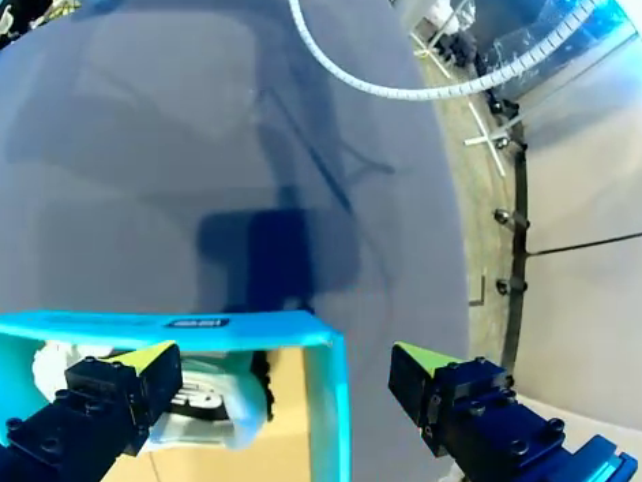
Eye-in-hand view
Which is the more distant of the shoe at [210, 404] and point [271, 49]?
point [271, 49]

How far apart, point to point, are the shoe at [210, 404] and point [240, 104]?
36.1 cm

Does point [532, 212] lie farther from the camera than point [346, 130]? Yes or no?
yes

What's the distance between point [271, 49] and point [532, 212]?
152.3 cm

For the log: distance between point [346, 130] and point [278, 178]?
11.7 cm

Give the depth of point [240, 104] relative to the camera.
34.2 cm

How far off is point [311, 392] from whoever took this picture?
27.4 cm

